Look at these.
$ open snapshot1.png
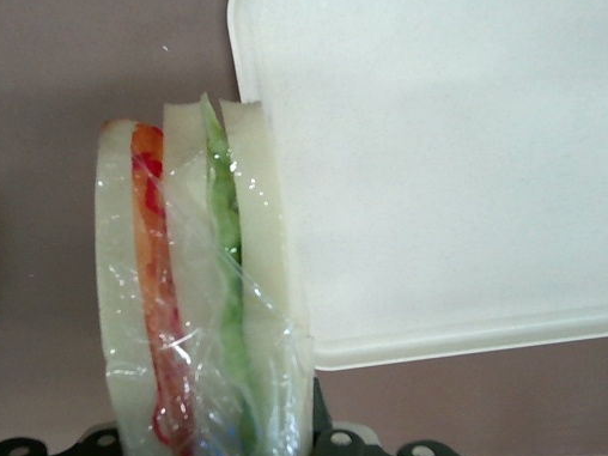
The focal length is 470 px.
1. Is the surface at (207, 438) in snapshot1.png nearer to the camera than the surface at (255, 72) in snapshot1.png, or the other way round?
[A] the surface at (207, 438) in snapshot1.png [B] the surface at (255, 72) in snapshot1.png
A
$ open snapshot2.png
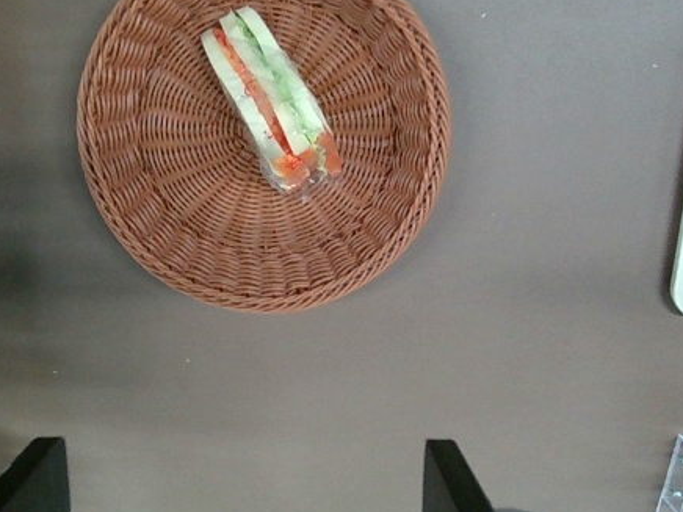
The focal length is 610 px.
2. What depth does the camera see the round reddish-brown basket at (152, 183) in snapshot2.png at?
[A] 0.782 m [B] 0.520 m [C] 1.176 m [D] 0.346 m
B
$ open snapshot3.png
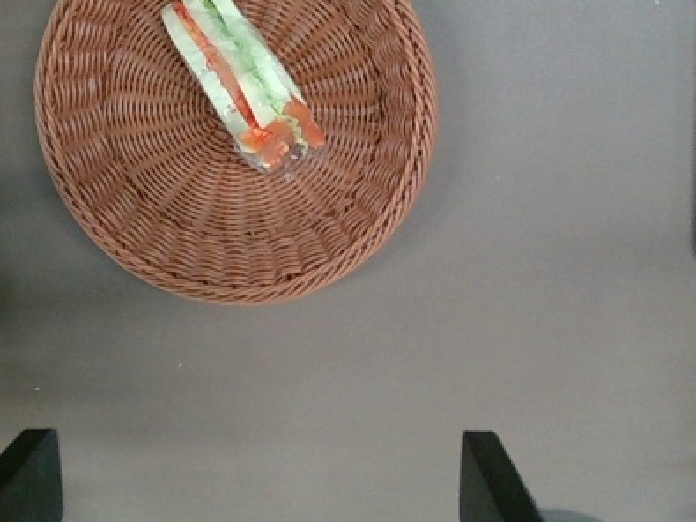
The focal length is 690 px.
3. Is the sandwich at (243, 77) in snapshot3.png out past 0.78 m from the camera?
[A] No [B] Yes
A
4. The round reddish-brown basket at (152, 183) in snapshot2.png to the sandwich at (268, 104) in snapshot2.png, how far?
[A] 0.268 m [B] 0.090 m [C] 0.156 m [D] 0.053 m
C
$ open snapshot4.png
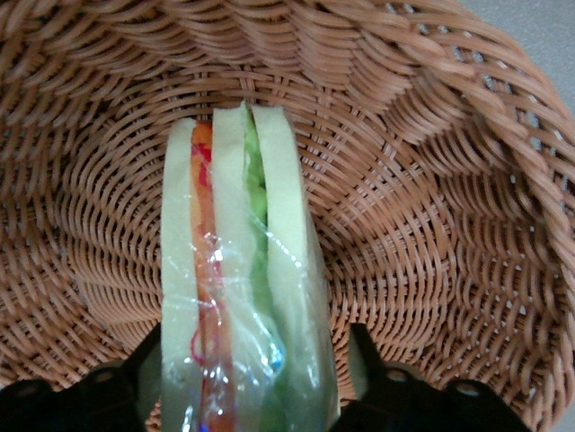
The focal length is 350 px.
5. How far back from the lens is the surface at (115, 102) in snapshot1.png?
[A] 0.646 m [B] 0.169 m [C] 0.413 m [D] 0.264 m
D
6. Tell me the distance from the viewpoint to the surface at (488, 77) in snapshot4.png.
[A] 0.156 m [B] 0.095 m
B
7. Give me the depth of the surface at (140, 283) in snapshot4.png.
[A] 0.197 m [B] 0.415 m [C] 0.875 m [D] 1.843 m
A
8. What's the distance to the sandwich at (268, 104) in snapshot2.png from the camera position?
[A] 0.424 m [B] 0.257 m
A
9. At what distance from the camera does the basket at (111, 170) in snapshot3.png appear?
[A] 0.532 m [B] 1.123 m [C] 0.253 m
A
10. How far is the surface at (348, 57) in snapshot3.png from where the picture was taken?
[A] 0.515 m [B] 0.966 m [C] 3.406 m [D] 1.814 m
A
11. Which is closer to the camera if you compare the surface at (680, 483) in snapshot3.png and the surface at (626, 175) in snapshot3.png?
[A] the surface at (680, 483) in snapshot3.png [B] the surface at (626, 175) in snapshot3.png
B
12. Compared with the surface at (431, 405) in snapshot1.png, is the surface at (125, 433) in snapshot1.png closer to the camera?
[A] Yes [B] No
A
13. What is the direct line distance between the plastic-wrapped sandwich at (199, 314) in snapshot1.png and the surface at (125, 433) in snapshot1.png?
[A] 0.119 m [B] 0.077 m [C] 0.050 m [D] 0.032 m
D
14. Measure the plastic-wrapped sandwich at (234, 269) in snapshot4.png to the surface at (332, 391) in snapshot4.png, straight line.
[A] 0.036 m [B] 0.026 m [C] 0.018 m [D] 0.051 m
D
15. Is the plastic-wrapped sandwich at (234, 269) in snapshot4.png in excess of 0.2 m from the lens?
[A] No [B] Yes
A
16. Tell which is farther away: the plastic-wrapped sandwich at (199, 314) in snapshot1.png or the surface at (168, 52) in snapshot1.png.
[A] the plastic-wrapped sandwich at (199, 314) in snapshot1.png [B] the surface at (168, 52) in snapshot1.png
B
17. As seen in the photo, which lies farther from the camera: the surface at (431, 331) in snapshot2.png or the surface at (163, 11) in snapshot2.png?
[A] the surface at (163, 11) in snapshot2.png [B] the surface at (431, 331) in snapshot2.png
B
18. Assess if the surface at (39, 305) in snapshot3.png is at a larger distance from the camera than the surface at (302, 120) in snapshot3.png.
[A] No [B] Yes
B
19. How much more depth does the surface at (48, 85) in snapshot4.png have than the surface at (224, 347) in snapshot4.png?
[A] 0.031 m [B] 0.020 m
A
